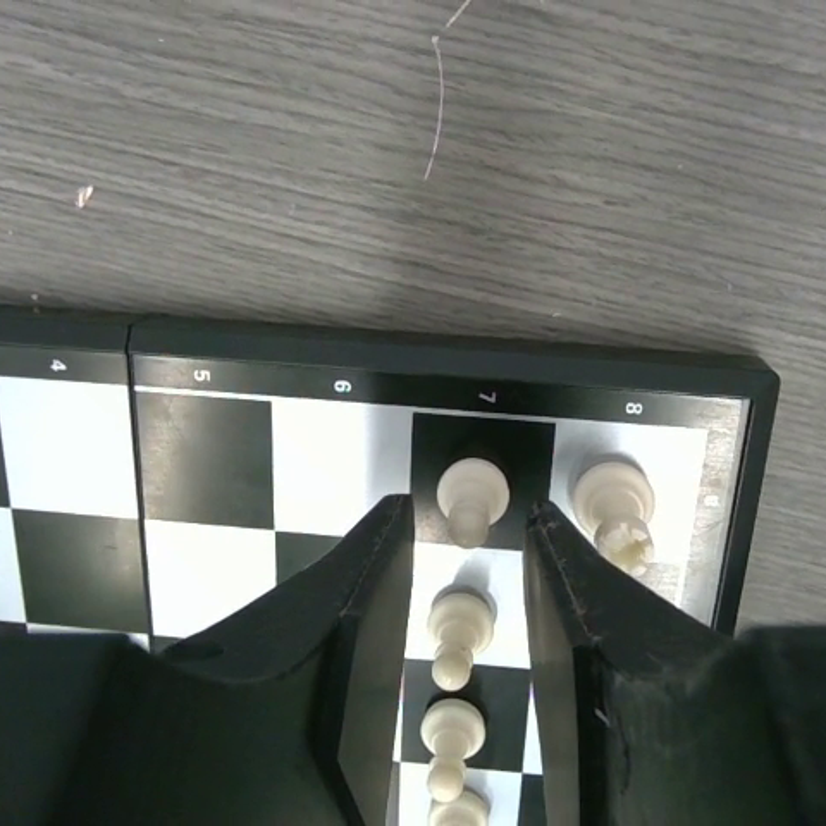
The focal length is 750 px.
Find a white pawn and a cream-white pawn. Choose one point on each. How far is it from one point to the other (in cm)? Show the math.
White pawn: pixel (458, 623), depth ≈ 17.1 cm
Cream-white pawn: pixel (474, 494), depth ≈ 16.3 cm
Gap across the image ≈ 3.1 cm
Depth gap = 17.1 − 16.3 = 0.8 cm
Distance = √(gap across the image² + depth gap²) = √(3.1² + 0.8²) = 3.2 cm
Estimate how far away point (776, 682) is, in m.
0.033
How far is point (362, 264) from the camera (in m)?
0.171
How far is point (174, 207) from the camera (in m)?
0.170
